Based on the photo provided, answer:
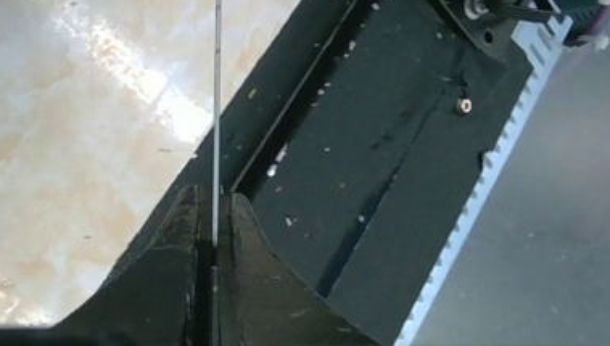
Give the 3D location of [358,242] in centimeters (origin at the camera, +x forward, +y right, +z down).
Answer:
(34.9, 2.4, 3.3)

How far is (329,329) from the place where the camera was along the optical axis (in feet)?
0.256

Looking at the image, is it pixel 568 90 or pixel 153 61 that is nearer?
pixel 153 61

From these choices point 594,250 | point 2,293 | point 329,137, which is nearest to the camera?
point 2,293

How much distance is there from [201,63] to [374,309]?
0.497 ft

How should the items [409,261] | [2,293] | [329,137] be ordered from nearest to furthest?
[2,293] → [329,137] → [409,261]

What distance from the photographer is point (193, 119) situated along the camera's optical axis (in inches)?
11.49

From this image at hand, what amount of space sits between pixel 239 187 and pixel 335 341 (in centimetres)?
24.2

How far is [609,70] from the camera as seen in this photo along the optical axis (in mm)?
479

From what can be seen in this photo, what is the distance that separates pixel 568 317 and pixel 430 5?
22.2 centimetres

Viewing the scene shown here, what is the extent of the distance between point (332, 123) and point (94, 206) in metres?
0.124

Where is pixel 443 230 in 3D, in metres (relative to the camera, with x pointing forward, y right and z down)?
(0.384, 0.072, 0.030)

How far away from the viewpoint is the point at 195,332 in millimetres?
76

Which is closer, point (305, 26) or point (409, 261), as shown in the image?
point (305, 26)

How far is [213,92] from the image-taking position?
297mm

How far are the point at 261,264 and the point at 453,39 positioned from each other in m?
0.305

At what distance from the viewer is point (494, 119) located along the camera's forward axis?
403 millimetres

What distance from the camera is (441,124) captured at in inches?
14.87

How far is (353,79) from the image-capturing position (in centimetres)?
34.4

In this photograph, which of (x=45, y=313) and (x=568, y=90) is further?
(x=568, y=90)

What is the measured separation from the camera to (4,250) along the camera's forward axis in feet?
0.810

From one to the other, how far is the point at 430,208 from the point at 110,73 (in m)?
0.188

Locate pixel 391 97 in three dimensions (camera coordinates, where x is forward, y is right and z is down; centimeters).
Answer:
(35.8, 4.3, -3.9)
